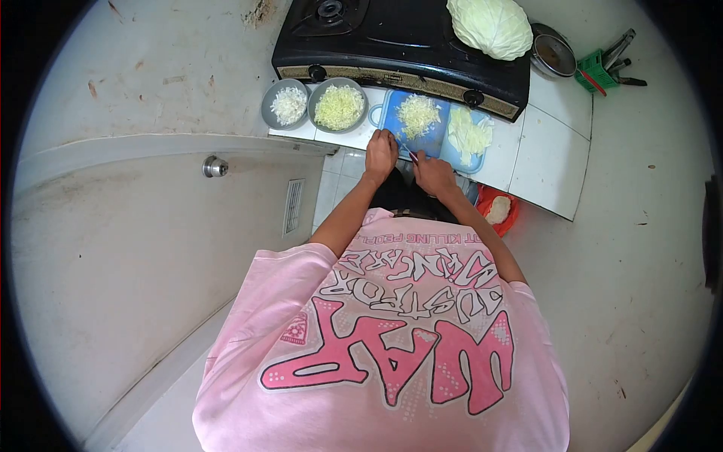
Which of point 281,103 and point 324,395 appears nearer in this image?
point 324,395

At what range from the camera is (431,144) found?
582mm

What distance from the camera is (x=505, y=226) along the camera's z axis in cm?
100.3

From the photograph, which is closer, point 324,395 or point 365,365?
point 324,395

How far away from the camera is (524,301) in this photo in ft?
0.931

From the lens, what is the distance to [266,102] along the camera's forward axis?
1.948 ft

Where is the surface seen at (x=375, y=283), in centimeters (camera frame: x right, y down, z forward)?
(1.2, 6.7, 31.6)

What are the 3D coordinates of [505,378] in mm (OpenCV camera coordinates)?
(148, 153, 178)

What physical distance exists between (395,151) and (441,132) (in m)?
0.150

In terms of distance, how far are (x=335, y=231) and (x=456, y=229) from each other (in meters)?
0.215

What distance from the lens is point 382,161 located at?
52.6 cm

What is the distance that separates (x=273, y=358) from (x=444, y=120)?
639mm

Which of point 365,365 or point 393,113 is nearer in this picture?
point 365,365

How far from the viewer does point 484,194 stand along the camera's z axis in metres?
1.026

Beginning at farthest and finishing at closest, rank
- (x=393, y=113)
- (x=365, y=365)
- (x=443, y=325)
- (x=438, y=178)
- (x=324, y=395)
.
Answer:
(x=393, y=113) → (x=438, y=178) → (x=443, y=325) → (x=365, y=365) → (x=324, y=395)

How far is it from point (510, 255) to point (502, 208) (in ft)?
2.636

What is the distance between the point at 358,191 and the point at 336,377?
38.2 cm

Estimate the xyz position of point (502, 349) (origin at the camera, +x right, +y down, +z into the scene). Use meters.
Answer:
(0.157, 0.132, 0.209)

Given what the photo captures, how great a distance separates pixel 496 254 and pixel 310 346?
344 millimetres

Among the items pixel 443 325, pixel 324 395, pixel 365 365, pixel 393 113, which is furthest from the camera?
pixel 393 113

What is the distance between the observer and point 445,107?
0.539 meters

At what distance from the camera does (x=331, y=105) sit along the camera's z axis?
555mm

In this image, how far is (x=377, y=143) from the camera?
52.4 centimetres
